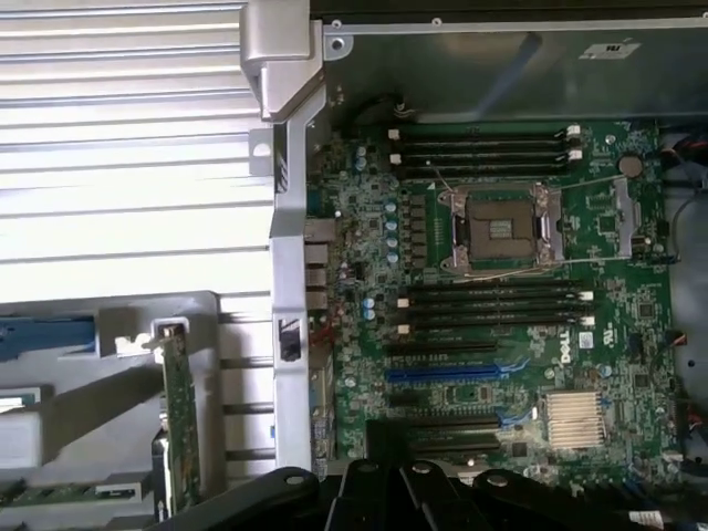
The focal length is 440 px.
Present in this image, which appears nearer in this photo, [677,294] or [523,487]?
[523,487]

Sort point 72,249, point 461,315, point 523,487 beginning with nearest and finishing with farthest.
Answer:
point 523,487 → point 461,315 → point 72,249

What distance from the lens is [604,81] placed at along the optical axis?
0.973 ft

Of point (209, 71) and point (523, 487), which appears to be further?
point (209, 71)

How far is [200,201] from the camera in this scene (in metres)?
0.38

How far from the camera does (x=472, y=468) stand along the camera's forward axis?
0.35 metres

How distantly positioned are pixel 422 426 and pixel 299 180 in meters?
0.23

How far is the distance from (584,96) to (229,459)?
40.6 cm

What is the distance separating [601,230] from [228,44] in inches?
14.29

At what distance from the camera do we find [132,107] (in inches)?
15.30

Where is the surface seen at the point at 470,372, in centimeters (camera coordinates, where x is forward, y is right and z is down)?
(34.6, 9.4, 8.1)

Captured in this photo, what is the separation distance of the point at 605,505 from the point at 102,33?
1.899 ft

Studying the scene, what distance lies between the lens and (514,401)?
0.35 metres

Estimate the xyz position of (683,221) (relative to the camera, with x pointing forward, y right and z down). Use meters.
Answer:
(0.372, 0.285, -0.042)

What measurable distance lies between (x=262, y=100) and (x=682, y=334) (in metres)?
0.36

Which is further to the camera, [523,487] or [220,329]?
[220,329]

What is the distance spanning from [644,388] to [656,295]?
0.255 ft

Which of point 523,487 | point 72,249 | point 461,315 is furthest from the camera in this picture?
point 72,249

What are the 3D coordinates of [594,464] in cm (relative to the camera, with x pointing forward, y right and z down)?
(35.2, 19.7, 15.8)

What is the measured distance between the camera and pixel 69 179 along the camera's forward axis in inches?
15.18

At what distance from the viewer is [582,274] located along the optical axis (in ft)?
1.18

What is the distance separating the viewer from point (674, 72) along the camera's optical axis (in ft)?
0.93

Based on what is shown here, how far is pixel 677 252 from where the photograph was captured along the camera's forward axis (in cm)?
36.8
